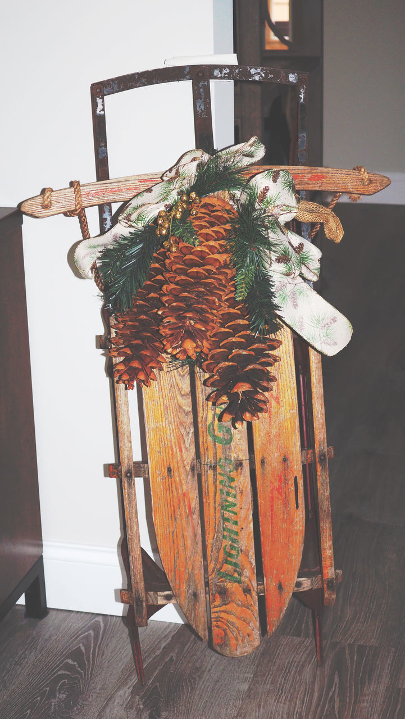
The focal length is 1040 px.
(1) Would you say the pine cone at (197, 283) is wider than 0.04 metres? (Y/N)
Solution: Y
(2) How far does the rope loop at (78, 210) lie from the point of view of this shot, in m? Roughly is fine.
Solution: 1.62 metres
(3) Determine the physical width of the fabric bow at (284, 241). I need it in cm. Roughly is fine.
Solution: 36 centimetres
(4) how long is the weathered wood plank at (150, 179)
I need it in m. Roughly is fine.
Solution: 0.57 metres
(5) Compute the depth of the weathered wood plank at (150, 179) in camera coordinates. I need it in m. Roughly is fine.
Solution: 1.62 metres
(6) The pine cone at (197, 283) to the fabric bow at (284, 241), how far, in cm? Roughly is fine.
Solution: 16 centimetres
